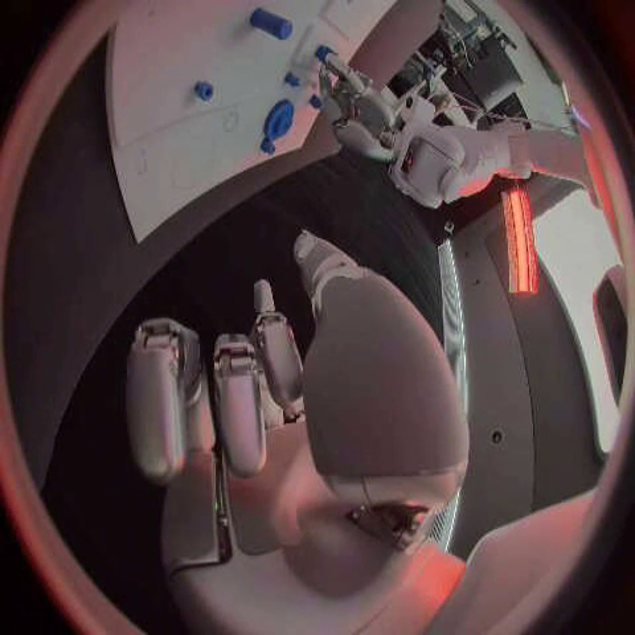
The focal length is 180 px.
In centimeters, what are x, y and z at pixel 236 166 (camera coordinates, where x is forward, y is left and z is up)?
(22.8, 12.0, 19.2)

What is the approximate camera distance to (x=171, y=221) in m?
0.19

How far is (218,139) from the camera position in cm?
16.0

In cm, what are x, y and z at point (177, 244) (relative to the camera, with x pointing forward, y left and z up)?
(23.3, 22.0, 9.6)

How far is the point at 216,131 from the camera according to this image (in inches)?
5.79

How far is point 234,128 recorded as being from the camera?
0.550ft

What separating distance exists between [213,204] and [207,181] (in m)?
0.07

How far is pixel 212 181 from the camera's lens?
206 millimetres

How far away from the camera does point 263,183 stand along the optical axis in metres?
0.36

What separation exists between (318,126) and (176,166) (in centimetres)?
37.0

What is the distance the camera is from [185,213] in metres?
0.21

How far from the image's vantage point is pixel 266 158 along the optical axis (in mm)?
282

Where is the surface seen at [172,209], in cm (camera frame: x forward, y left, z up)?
(17.0, 17.8, 11.0)

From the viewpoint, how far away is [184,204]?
18.4 centimetres

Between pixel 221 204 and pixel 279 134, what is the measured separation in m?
0.14

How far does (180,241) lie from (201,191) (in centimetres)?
8.3
